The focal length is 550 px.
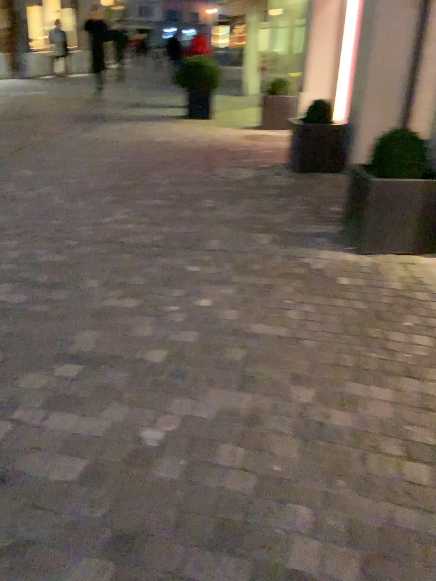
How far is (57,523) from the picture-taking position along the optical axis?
4.99 ft

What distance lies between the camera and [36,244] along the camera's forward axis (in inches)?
141

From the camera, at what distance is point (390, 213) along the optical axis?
359cm

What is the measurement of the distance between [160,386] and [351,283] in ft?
4.90

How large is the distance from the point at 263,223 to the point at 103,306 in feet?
5.73

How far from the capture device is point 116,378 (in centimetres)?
218

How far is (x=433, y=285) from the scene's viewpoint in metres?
3.20

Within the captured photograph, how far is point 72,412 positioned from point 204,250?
5.97 feet

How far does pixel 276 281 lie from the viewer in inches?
125

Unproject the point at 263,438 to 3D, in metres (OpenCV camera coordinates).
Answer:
(0.16, 0.51, 1.89)

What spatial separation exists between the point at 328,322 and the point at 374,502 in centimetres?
116

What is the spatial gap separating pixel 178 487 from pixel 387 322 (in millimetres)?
1516

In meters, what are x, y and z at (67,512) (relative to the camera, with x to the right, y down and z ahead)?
(-0.42, 0.62, 1.55)

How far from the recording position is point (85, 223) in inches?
157

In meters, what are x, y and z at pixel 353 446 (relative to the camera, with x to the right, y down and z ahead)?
(0.47, 0.53, 1.88)

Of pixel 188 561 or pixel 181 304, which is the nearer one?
pixel 188 561

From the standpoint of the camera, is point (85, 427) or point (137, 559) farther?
point (85, 427)

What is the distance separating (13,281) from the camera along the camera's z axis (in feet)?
9.92

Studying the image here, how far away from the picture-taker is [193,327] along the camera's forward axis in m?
2.60

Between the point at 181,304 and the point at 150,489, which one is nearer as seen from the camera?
the point at 150,489

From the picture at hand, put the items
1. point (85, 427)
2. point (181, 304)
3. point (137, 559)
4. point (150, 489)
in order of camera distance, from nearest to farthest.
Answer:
1. point (137, 559)
2. point (150, 489)
3. point (85, 427)
4. point (181, 304)

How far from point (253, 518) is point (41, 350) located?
4.02 feet

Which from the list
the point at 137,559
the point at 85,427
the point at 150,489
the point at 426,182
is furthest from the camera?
the point at 426,182
